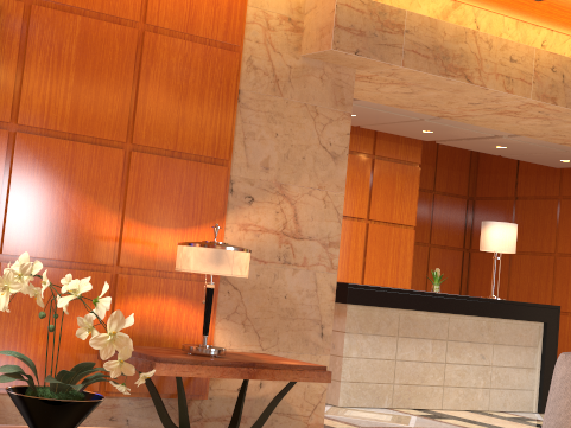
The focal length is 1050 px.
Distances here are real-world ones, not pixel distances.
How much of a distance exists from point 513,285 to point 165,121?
31.9ft

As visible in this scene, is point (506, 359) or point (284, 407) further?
point (506, 359)

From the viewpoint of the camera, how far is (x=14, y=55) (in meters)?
6.28

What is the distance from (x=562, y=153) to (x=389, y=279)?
2544 mm

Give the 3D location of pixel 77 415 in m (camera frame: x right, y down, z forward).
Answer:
(-0.68, 0.66, 3.41)

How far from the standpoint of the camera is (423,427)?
9.10 metres

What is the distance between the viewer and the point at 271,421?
7483 mm

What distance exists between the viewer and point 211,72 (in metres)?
7.12

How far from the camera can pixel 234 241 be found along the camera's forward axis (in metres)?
7.29

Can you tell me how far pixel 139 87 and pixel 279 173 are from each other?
4.20ft

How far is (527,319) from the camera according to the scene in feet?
37.0

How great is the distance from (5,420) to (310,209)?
265 centimetres

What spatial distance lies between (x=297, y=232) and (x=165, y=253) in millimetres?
1124

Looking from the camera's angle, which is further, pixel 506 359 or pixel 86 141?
pixel 506 359

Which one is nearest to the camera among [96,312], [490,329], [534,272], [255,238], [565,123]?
[96,312]

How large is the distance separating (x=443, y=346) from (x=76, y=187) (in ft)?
17.2

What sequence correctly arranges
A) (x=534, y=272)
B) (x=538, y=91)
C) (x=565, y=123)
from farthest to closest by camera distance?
(x=534, y=272) > (x=565, y=123) > (x=538, y=91)

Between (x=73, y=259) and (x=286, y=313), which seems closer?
(x=73, y=259)

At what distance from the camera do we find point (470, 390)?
1089cm

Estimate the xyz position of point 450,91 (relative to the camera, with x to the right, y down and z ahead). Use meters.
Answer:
(1.31, -0.98, 8.49)

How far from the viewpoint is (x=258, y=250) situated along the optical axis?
7.41 m

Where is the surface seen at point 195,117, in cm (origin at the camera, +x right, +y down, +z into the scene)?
(-61, -65, 705)

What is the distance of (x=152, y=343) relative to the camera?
6.86 metres
